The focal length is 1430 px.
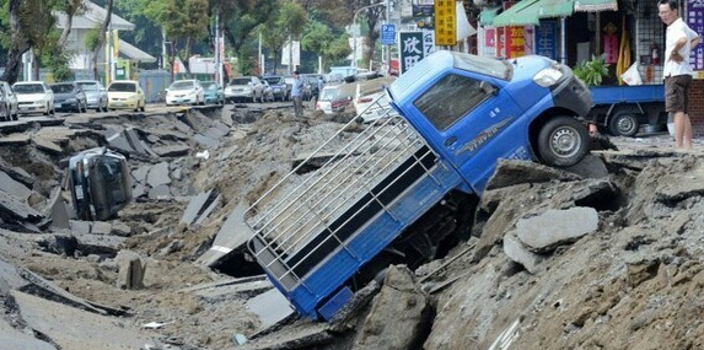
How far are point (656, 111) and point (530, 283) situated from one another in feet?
54.7

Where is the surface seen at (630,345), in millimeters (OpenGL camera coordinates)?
(1526, -935, -7801)

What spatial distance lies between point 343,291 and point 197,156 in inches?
1043

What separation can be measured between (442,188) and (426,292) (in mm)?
2292

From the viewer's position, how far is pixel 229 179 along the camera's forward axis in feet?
92.7

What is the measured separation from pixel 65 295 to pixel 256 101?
64183 mm

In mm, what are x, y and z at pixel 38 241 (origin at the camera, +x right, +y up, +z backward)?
(-4753, -1007, -21628)

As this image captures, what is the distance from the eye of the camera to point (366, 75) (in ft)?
182

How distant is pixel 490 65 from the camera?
1558 centimetres

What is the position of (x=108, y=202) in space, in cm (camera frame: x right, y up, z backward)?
(-498, -55, -2921)

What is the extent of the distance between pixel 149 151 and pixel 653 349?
36568mm

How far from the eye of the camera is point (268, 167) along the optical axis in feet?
89.6

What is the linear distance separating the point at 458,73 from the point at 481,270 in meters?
3.50

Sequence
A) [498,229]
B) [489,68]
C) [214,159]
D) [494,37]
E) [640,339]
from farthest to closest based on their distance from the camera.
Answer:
[494,37] > [214,159] > [489,68] > [498,229] > [640,339]

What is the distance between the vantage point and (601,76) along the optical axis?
27917 mm

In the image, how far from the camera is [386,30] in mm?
59867

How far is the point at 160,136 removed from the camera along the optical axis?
47.0 metres

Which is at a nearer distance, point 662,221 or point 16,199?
point 662,221

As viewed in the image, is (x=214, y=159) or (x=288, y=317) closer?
(x=288, y=317)

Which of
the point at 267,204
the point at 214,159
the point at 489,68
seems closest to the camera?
the point at 489,68

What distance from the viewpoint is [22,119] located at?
143ft

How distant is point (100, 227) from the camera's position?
26.6 m

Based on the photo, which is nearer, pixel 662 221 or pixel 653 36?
pixel 662 221
